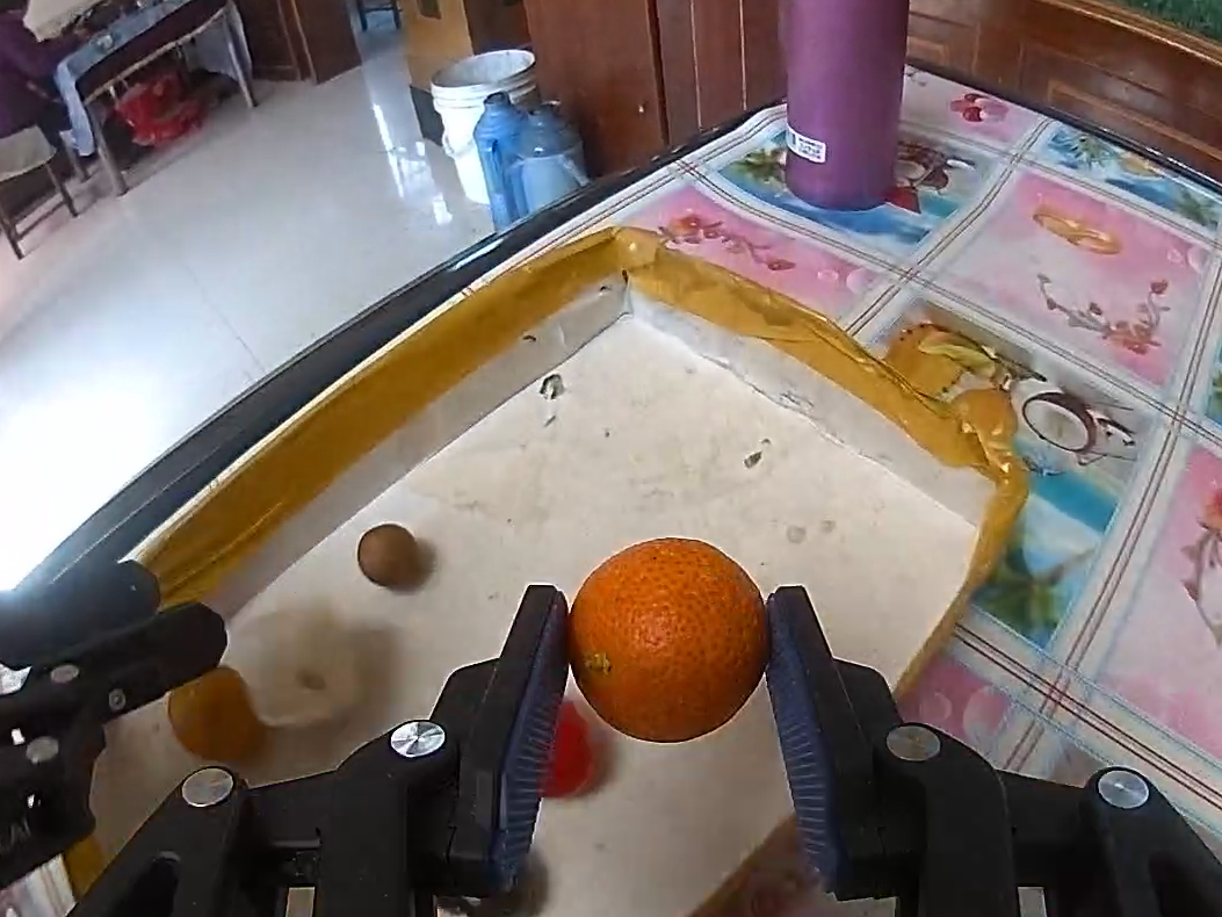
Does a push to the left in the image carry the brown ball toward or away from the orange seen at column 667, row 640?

Away from

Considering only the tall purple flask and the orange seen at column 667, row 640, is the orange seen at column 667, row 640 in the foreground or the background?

The foreground

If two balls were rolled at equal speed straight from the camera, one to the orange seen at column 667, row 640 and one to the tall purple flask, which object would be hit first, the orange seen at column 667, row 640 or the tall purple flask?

The orange

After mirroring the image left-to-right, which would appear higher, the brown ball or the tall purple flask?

The tall purple flask

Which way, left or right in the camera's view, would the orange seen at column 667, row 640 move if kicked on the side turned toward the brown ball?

Right

